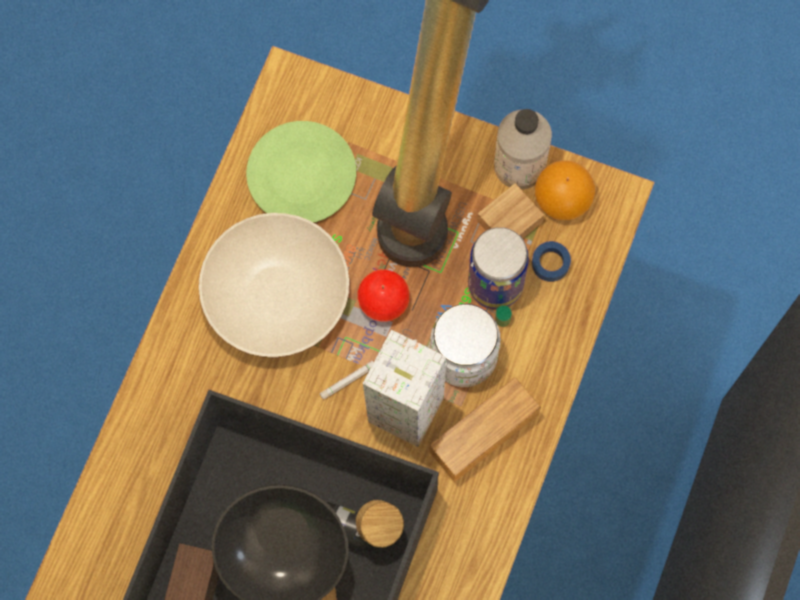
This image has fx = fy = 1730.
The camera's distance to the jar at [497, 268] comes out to 7.0 feet.
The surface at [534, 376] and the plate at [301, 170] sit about 1.4 feet from each other.
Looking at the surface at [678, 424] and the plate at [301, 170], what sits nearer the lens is the plate at [301, 170].
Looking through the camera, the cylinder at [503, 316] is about 7.3 feet away.
